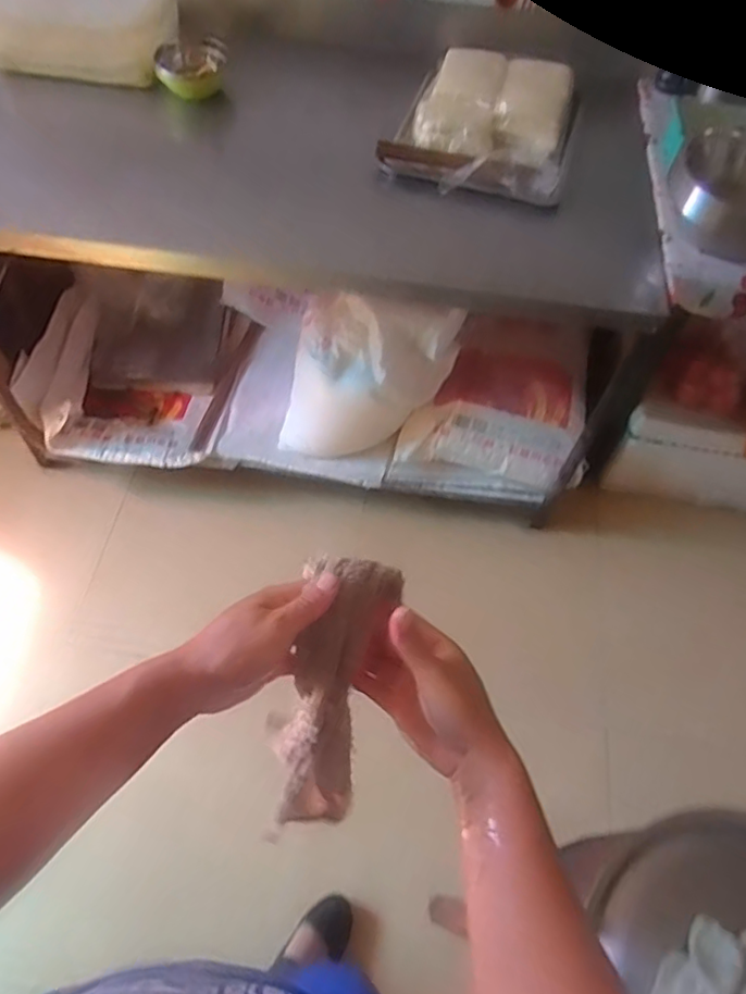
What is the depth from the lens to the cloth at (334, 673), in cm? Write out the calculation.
Opposite edges: (362, 559), (304, 822)
Physical size across the view ≈ 22.6 cm
Size in pixels = √((362 − 304)² + (822 − 559)²) = 269 px
Focal length ≈ 650 px
Depth = focal length × physical size ÷ size in pixels = 650 × 22.6 ÷ 269 = 54.6 cm
